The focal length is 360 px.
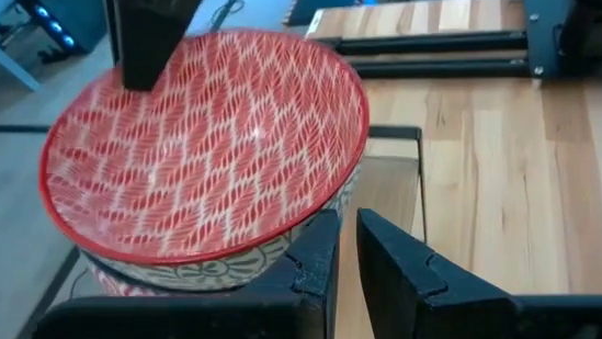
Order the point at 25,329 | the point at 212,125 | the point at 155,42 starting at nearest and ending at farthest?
the point at 155,42 → the point at 212,125 → the point at 25,329

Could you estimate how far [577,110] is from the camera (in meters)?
0.403

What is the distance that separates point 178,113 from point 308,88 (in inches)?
2.71

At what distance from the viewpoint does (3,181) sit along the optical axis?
2011mm

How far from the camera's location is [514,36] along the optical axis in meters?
0.473

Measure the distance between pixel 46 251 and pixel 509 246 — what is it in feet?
6.085

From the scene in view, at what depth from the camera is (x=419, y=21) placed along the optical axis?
22.88 inches

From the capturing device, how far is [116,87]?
168 millimetres

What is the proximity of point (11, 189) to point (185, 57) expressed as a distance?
2.327 metres

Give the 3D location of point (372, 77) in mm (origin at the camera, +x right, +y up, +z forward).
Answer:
(109, 141, 536)

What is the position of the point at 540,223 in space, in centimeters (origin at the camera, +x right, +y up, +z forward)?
(23.8, -5.3, 34.4)

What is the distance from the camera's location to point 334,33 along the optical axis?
2.077ft

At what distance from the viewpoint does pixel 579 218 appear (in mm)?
334

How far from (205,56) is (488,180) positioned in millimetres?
337

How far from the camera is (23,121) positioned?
2.297m

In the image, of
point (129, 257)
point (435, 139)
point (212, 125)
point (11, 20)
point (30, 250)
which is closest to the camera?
point (129, 257)

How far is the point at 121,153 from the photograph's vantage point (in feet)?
0.545

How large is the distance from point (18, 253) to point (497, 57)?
2.017 m

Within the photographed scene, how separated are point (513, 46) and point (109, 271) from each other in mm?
540

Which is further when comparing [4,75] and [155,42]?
[4,75]

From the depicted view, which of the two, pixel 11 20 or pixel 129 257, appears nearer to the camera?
pixel 129 257

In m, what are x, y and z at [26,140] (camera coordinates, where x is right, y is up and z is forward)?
(-1.683, 0.176, 2.209)

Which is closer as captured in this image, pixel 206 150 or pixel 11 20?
pixel 206 150
